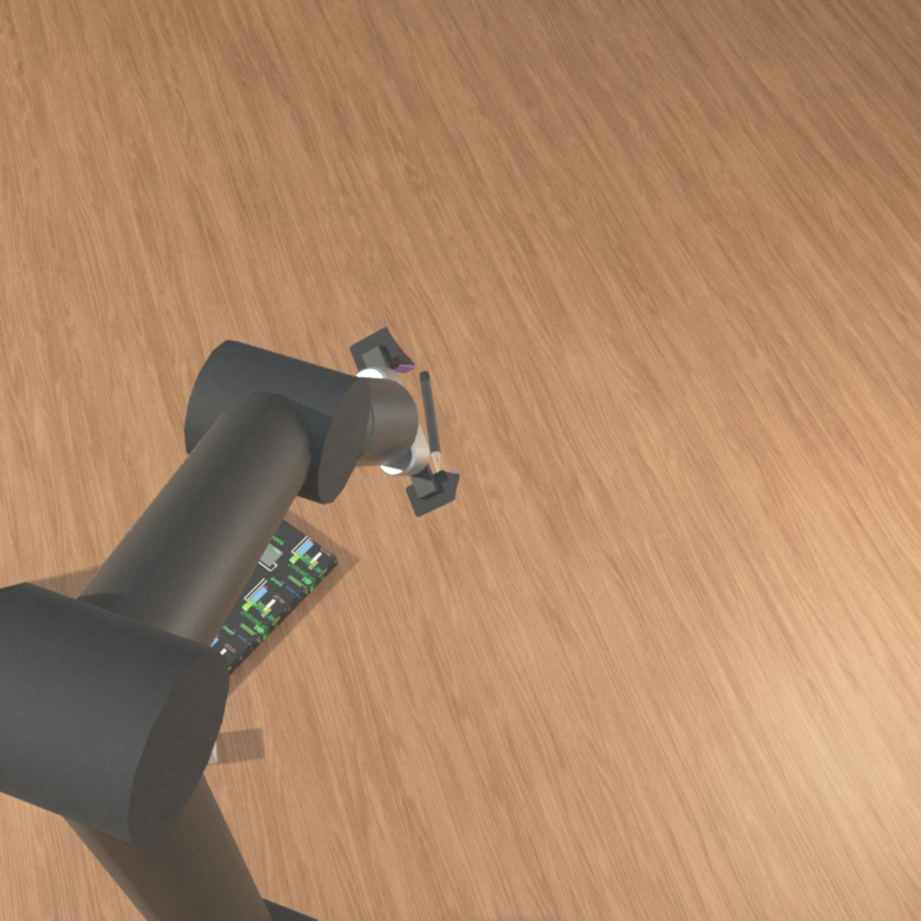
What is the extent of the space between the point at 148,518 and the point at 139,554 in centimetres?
4.5

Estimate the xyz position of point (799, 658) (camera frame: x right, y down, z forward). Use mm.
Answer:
(363, 212, 1294)

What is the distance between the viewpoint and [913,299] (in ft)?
5.225

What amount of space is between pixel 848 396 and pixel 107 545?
0.907 metres

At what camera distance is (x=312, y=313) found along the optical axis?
156.6cm

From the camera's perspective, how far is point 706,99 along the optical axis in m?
1.821

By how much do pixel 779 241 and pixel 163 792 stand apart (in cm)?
132.0

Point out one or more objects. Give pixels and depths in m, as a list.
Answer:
- pencil (430, 418): 1.073 m

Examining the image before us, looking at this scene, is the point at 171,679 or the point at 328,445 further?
the point at 328,445

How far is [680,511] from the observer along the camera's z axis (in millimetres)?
1399

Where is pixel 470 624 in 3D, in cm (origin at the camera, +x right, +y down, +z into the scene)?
(1.0, 17.8, 131.2)

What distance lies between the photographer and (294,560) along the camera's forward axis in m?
1.337

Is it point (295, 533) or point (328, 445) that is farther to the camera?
point (295, 533)

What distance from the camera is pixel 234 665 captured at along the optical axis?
4.168ft

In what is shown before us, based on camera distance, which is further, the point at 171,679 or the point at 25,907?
the point at 25,907

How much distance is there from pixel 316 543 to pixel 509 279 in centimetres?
47.7

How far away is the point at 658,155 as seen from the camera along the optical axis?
174.8 centimetres

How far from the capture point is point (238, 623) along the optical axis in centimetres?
129.2
